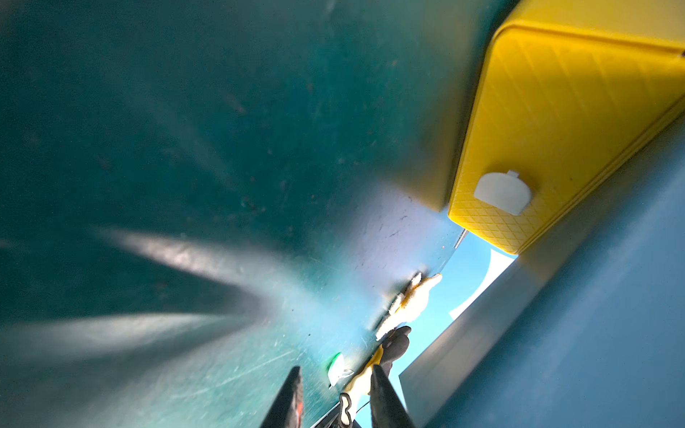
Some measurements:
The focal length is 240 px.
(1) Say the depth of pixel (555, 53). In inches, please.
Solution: approximately 3.9in
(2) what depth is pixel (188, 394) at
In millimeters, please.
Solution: approximately 81mm
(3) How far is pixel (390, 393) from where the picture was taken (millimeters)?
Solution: approximately 74mm
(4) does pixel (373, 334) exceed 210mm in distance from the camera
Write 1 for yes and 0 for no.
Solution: 1
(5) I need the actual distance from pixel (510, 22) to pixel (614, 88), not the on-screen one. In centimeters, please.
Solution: approximately 4.6cm
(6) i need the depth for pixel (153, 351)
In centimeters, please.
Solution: approximately 6.0cm
